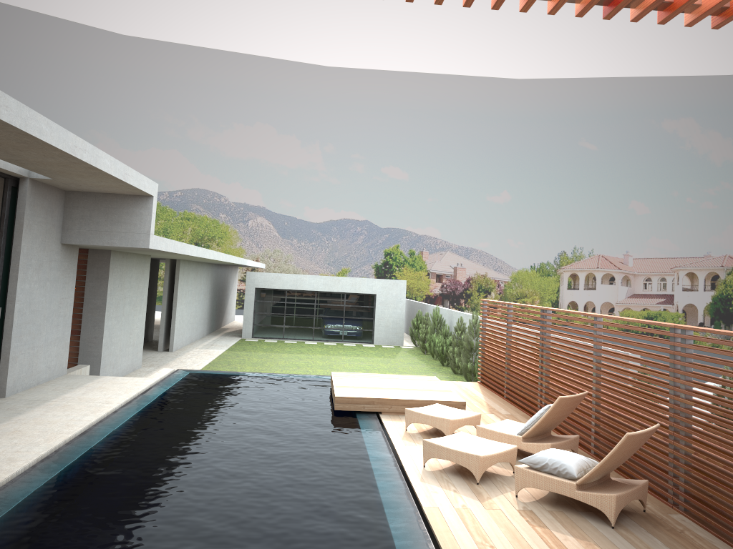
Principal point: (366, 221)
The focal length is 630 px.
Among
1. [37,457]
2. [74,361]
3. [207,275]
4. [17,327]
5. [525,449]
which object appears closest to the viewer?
[37,457]

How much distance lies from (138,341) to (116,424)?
28.0 ft

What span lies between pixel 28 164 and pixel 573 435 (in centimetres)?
771

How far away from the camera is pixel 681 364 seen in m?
6.01

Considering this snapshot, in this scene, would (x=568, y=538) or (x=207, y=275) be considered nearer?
(x=568, y=538)

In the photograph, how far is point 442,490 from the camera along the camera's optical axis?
618 centimetres

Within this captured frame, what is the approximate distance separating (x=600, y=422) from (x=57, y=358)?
29.3 ft

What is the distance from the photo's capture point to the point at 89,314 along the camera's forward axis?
13464 millimetres

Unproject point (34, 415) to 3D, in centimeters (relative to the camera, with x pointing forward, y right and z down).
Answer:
(829, -436, 255)

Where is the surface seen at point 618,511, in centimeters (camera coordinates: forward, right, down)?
(547, 218, 251)

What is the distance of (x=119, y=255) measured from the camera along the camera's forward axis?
46.7 feet

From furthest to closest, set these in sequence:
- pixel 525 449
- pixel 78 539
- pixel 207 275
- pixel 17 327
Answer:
pixel 207 275 > pixel 17 327 > pixel 525 449 > pixel 78 539

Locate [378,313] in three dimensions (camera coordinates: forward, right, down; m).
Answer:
(26.91, 0.50, 3.92)

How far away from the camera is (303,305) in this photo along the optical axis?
26.8 meters

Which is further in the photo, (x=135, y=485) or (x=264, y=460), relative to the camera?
(x=264, y=460)

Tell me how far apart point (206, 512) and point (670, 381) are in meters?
4.53

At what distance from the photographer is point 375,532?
507 centimetres

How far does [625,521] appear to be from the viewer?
18.4ft

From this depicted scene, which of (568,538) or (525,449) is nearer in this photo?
(568,538)

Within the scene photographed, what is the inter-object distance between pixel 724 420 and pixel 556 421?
2.31 meters

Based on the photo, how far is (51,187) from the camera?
409 inches

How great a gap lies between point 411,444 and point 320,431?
4.14 ft

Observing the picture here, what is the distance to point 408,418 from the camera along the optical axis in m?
8.57
